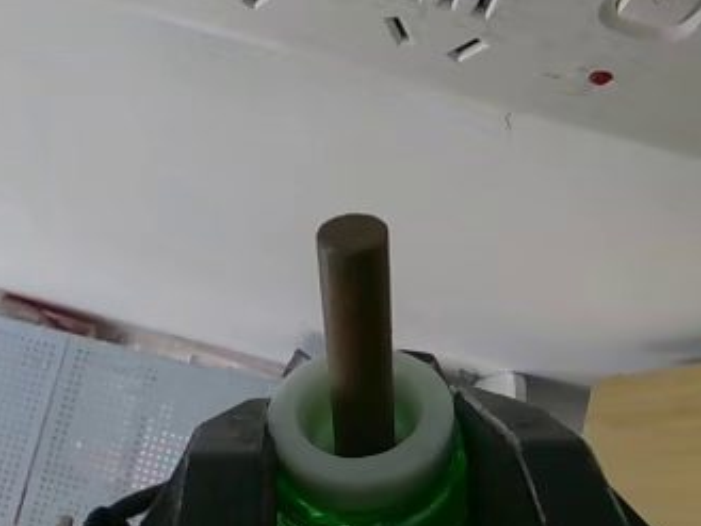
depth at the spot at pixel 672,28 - 15.0 cm
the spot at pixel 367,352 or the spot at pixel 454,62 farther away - the spot at pixel 454,62
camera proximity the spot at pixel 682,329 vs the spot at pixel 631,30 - the spot at pixel 631,30
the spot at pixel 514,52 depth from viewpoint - 16.3 cm
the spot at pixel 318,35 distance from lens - 16.7 cm
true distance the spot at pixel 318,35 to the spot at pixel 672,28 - 6.4 cm
